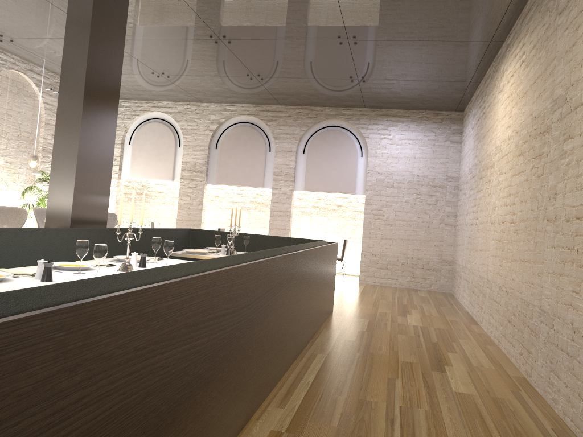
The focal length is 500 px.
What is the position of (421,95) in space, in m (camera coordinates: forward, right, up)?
(9.75, 2.50, 1.97)

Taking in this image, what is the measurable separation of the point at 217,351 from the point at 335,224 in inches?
408

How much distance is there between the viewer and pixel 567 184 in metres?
3.82

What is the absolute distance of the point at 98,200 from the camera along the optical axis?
234 inches

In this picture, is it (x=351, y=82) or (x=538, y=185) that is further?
(x=351, y=82)

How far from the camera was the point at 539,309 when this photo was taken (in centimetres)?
430

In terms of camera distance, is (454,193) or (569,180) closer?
(569,180)

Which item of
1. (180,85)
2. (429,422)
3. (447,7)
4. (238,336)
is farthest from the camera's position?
(180,85)

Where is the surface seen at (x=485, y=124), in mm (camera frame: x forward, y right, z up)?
(7841, 3013, 1136)

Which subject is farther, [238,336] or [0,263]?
[0,263]

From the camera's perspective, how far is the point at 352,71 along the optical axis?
8.60 metres

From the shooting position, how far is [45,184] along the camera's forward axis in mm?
10231

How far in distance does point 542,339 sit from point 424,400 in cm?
121

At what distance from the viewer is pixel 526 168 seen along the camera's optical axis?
16.6 ft

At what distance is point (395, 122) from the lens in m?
11.1

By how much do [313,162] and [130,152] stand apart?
4.59 meters

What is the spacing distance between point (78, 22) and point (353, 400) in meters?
4.82

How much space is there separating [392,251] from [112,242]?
6.87 metres

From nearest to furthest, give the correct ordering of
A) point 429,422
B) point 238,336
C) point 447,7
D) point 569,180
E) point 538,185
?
point 238,336 < point 429,422 < point 569,180 < point 538,185 < point 447,7

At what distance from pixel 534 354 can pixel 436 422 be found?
1540mm

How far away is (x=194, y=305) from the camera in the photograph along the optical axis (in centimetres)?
209

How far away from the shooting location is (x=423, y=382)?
13.6ft

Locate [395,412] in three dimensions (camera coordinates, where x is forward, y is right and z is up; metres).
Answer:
(3.43, 0.71, -1.46)
